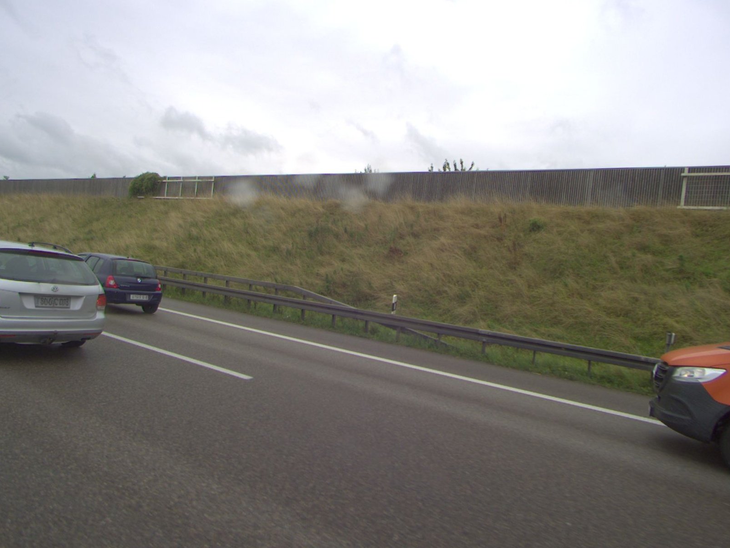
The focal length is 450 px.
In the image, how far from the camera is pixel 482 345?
12.3m

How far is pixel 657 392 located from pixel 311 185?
25.6m

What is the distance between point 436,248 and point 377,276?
9.89ft

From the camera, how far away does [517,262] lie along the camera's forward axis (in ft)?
59.9

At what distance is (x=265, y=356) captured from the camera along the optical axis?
27.1 ft

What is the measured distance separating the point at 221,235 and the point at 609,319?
22.2 meters

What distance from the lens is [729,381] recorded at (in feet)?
16.7

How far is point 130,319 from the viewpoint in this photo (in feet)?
18.4

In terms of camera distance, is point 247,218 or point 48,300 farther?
point 247,218

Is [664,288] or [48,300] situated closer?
[48,300]

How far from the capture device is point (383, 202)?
28.5m

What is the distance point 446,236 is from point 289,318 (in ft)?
31.0

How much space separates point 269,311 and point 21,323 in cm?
1150

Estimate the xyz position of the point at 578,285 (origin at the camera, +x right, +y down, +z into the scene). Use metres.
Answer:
(7.66, 0.40, 15.96)

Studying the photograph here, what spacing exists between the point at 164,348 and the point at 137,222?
31219mm

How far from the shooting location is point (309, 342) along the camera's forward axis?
35.6ft

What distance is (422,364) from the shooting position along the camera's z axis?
379 inches

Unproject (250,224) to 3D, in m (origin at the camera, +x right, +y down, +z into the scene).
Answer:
(-7.31, -3.00, 29.08)

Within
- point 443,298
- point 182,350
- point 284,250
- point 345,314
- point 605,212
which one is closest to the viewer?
point 182,350

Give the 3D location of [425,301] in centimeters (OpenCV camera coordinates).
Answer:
(241, 102, 1764)

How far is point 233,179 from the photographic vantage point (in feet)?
118

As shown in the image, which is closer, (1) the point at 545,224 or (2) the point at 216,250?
(1) the point at 545,224

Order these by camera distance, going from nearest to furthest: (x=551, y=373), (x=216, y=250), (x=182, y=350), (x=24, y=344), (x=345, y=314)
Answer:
(x=24, y=344) < (x=182, y=350) < (x=551, y=373) < (x=345, y=314) < (x=216, y=250)
